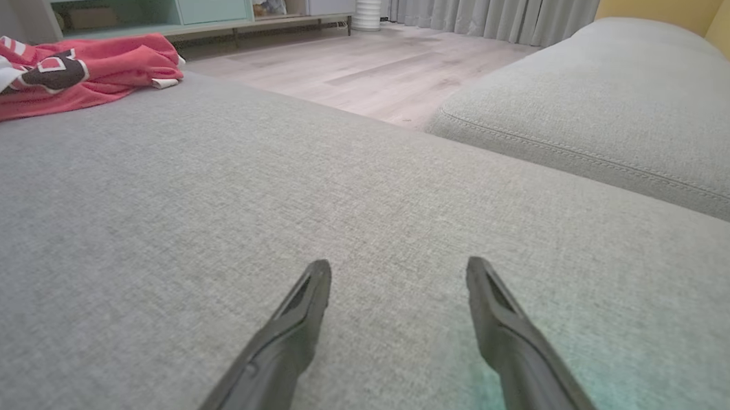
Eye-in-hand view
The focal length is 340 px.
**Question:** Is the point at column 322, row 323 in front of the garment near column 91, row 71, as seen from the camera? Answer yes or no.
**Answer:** yes

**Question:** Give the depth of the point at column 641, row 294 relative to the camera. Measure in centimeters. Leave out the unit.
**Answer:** 11.5

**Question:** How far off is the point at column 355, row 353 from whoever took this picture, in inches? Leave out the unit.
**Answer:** 3.7

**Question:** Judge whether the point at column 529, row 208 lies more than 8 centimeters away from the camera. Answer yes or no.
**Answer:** yes

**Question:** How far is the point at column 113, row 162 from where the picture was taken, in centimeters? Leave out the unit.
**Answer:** 19.3

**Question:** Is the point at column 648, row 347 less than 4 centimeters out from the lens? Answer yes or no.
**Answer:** no

